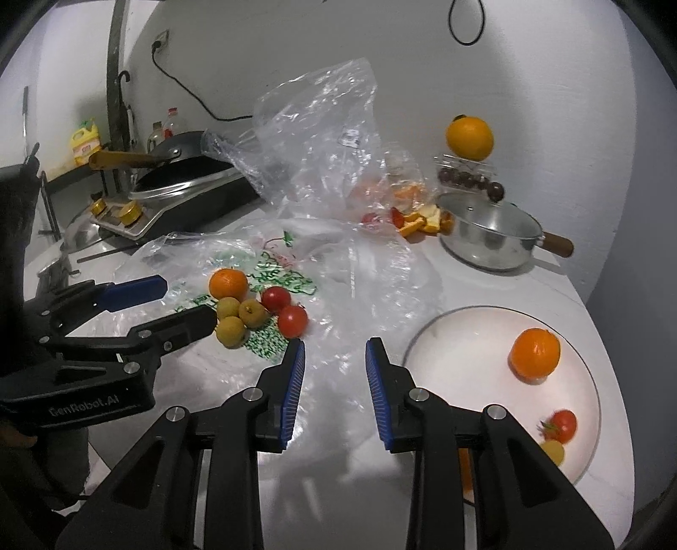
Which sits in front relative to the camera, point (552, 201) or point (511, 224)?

point (511, 224)

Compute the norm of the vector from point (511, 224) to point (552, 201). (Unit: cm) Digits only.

33.8

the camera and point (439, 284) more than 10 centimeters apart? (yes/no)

Yes

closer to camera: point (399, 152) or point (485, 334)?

point (485, 334)

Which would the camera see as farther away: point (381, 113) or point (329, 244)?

point (381, 113)

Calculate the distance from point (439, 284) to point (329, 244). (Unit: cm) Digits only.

12.1

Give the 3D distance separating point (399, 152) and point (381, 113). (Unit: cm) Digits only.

18.2

